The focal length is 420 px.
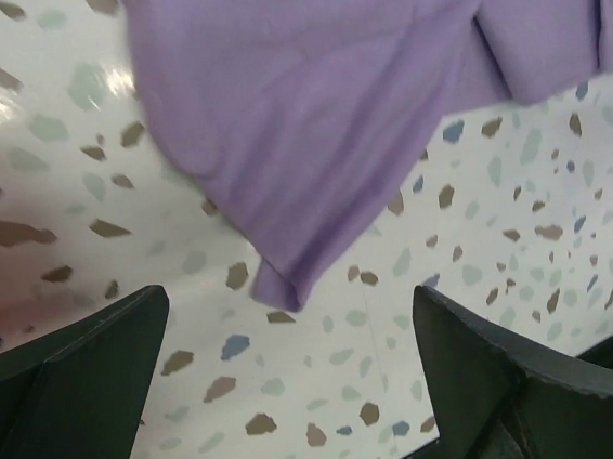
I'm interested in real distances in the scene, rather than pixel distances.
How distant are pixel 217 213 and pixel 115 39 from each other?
9.4 cm

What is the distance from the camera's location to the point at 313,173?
0.789ft

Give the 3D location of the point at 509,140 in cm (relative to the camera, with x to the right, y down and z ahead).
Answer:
(14.1, -6.2, 29.0)

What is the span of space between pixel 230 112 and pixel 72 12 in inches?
3.15

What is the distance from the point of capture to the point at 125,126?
20.0cm

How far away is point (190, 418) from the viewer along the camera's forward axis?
242 mm

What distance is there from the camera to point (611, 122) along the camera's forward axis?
12.75 inches

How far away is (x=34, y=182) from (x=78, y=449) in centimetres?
14.2

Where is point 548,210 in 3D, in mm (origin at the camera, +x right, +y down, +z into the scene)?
(184, -14, 317)

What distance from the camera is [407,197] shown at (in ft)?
0.878

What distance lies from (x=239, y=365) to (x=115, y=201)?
11.5 centimetres

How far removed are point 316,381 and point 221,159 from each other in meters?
0.150

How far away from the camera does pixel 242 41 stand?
0.212 m

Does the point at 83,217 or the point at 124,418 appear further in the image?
the point at 83,217

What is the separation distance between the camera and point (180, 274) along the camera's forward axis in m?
0.224

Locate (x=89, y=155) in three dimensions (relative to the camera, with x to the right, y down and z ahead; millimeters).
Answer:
(-102, -35, 197)

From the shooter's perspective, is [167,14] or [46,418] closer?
[46,418]

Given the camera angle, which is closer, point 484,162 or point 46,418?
point 46,418

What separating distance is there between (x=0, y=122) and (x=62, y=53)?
0.132 feet

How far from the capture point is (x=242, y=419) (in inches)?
10.00

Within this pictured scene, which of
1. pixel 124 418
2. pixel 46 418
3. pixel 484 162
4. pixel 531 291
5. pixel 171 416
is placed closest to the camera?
pixel 46 418

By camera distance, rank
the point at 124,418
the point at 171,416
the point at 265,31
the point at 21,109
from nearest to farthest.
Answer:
the point at 124,418 → the point at 21,109 → the point at 265,31 → the point at 171,416

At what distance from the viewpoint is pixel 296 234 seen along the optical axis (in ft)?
0.799
